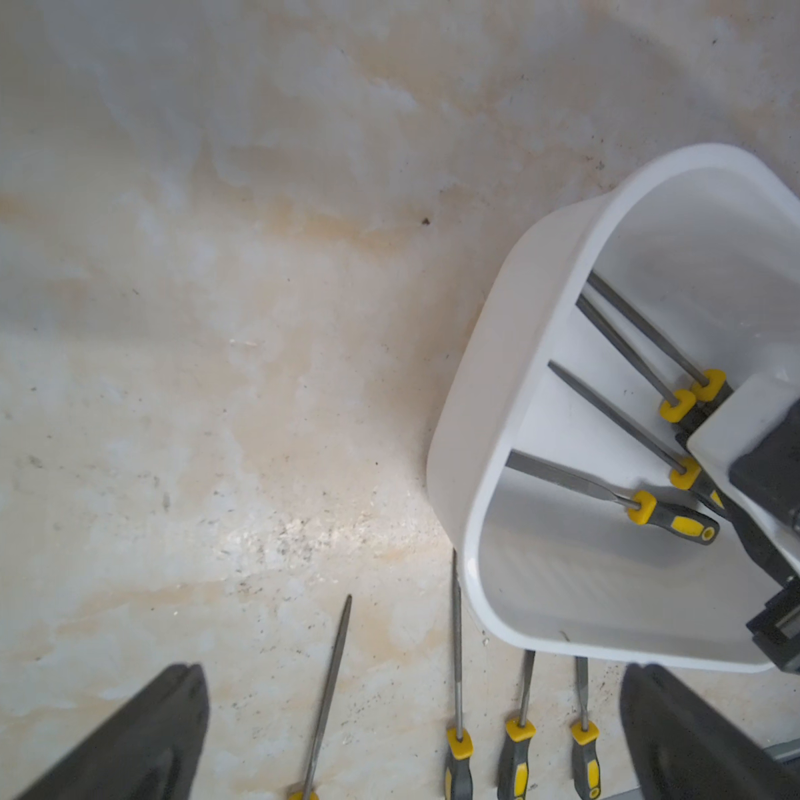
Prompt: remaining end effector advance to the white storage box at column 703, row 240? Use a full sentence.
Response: The along-axis distance from the fingertips to the white storage box at column 703, row 240 works out to 126 millimeters.

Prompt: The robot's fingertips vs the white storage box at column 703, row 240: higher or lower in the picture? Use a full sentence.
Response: The robot's fingertips are lower in the picture.

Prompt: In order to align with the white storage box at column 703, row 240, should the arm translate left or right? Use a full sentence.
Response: Aligning the TCP with the white storage box at column 703, row 240 requires a shift to the right.

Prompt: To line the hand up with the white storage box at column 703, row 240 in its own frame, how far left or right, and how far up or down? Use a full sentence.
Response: The alignment correction needed for the white storage box at column 703, row 240 in the gripper's frame is 121 millimeters to the right and 67 millimeters up.

